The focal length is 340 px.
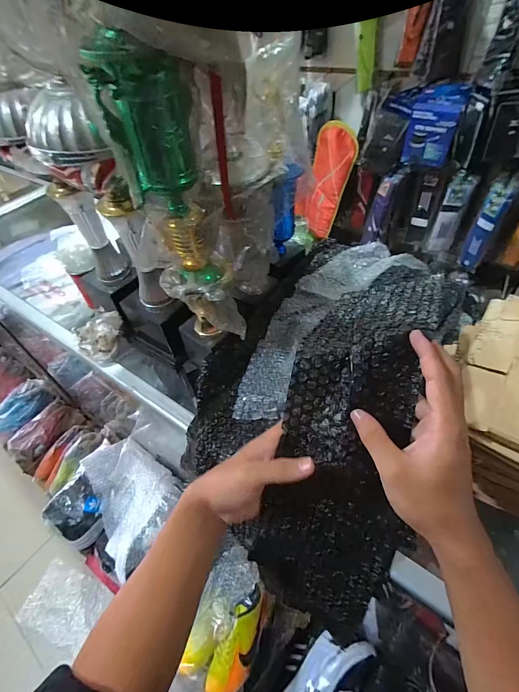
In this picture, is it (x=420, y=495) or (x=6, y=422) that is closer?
(x=420, y=495)

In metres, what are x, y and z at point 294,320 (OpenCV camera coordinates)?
(0.061, -0.045, 0.595)

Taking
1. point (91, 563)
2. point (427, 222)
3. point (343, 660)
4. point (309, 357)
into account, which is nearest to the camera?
point (309, 357)

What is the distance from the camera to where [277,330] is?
1.926 ft

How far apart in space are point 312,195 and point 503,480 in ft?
6.201

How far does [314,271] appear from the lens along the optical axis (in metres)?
0.660

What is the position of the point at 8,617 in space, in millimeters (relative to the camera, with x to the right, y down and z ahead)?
(-1011, 1096, 1371)

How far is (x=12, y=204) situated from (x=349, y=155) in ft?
4.654

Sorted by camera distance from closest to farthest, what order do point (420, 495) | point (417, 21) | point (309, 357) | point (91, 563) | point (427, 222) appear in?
point (420, 495), point (309, 357), point (91, 563), point (417, 21), point (427, 222)

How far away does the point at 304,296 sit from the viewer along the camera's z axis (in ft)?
2.063

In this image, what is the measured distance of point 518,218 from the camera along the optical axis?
1.543 meters

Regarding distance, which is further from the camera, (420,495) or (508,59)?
(508,59)

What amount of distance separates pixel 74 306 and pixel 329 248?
698 millimetres

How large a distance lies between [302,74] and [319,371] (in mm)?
2015

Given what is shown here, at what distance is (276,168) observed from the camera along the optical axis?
0.452 meters

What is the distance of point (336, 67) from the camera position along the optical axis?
5.448ft

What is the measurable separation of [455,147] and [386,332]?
5.391 ft

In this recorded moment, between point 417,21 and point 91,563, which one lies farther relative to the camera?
point 417,21

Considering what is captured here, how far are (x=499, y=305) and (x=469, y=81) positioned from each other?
1.483 meters

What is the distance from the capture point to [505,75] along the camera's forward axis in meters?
1.295

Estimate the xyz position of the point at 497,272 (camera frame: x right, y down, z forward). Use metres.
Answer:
(1.187, -0.368, 1.697)

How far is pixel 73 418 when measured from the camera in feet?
5.287

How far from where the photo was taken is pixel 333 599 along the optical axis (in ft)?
1.379
